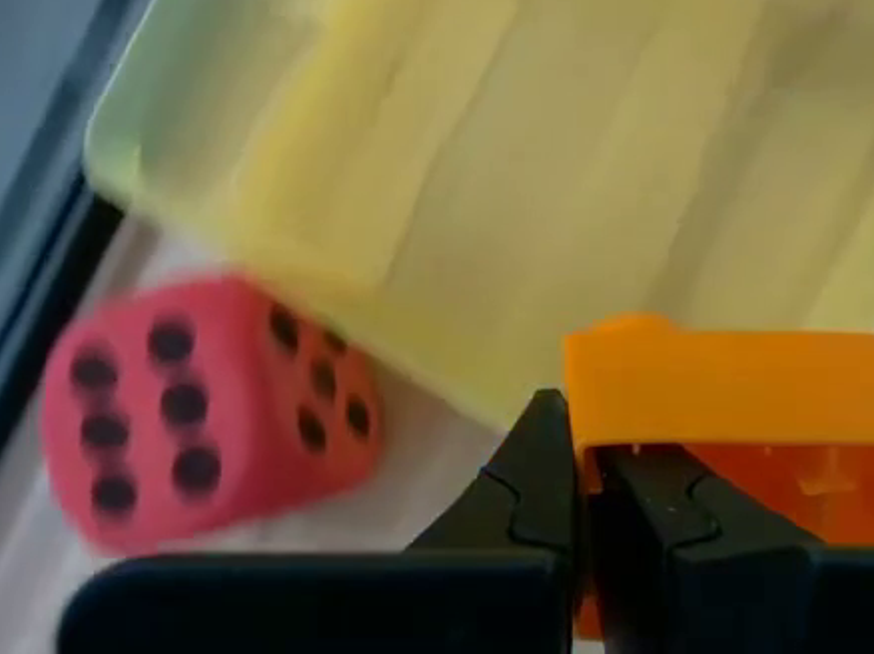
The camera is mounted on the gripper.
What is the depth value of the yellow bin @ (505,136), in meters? Roughly 0.259m
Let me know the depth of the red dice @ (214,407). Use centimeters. Roughly 18.8cm
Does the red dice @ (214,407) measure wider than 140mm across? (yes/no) No
